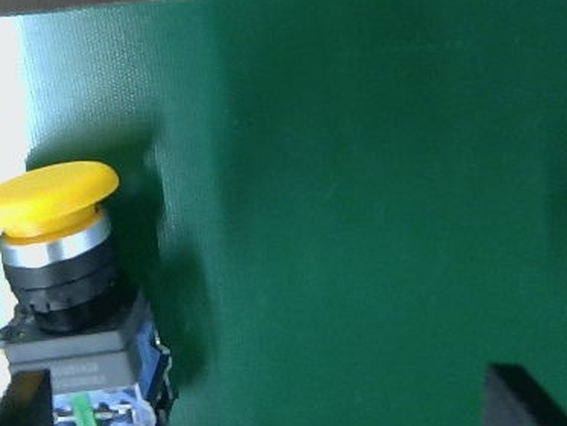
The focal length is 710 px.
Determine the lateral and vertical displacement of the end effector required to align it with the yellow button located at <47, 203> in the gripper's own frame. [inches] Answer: left 2.1 in, up 1.5 in
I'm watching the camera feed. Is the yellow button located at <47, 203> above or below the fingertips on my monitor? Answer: above
